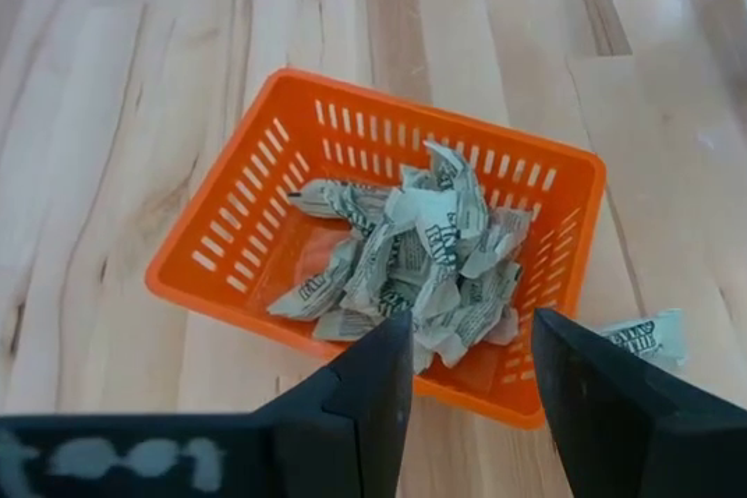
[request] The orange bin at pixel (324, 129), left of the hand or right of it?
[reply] Left.
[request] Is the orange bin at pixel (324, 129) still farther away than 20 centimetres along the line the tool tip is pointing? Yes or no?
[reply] No.
